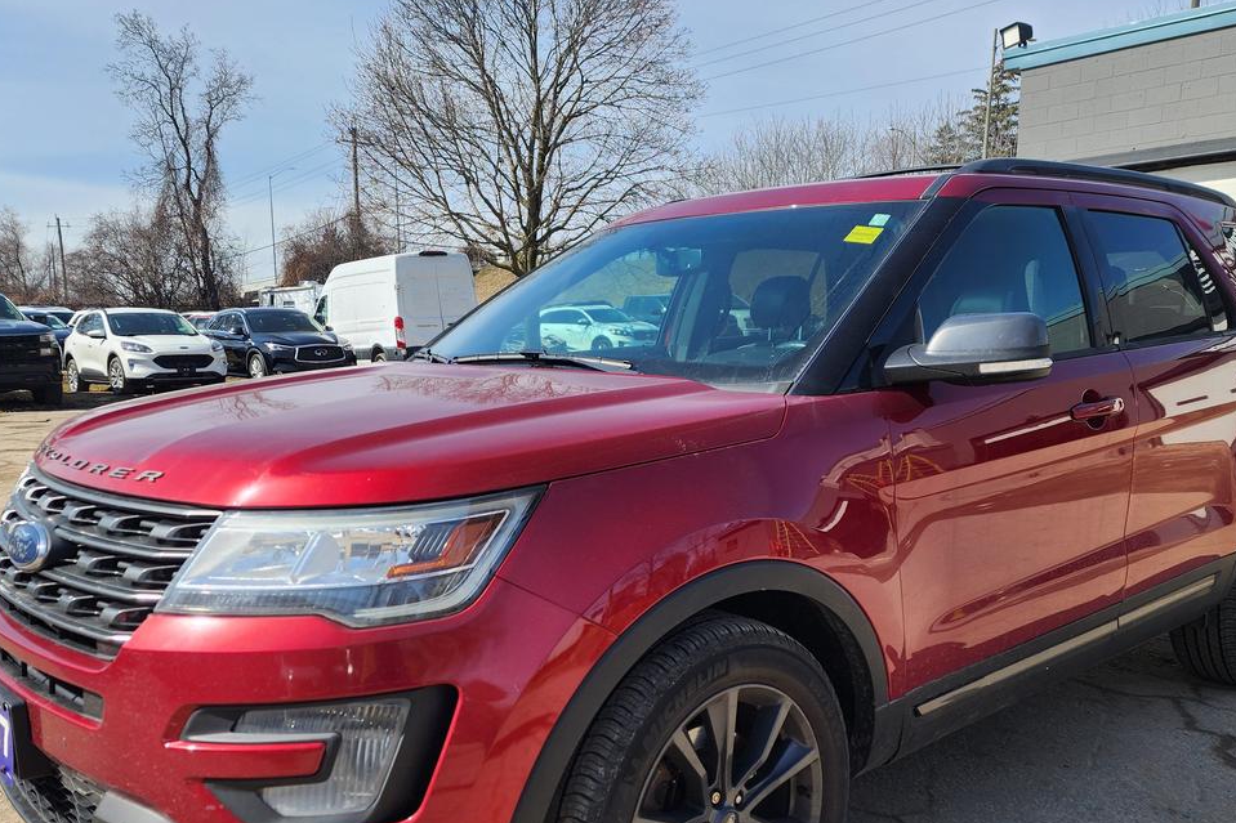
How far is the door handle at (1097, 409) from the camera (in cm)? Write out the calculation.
Edge pixels: (1070, 415), (1125, 405)
Real span ≈ 14.3 cm
Apparent span = √((1125 − 1070)² + (415 − 405)²) = 56 px
Focal length ≈ 1100 px
Depth = focal length × real span / apparent span = 1100 × 14.3 / 56 = 280.9 cm
